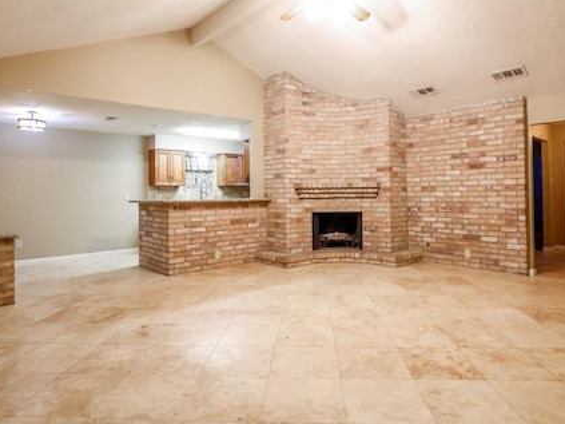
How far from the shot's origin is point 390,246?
5.81 m

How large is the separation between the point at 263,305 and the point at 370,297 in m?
1.16

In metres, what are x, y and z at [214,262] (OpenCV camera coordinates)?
(-1.03, 0.75, 5.60)

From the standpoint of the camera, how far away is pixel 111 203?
24.7ft

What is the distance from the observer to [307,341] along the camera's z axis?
2.85 meters

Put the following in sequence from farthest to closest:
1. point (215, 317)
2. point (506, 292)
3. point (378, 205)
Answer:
point (378, 205), point (506, 292), point (215, 317)

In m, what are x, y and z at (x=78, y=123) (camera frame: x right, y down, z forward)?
(-3.60, -1.58, 6.35)

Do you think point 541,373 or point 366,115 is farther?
point 366,115

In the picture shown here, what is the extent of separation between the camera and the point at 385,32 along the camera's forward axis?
425 cm

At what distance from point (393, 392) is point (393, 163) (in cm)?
431

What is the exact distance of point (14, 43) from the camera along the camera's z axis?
11.8 ft

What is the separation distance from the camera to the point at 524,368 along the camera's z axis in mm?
2373

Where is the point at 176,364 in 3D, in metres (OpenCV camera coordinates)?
(-0.70, 1.01, 2.52)

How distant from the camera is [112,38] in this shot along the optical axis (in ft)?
14.5

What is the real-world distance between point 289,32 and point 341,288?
3438 millimetres

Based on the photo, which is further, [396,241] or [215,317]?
[396,241]

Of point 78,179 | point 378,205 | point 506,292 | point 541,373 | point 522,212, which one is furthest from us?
point 78,179

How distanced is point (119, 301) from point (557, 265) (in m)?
6.26

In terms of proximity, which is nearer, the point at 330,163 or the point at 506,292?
the point at 506,292

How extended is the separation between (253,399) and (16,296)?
3697mm

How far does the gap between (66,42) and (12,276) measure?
2.64m

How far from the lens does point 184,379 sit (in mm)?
2319

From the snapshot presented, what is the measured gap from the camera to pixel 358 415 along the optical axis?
1.92m
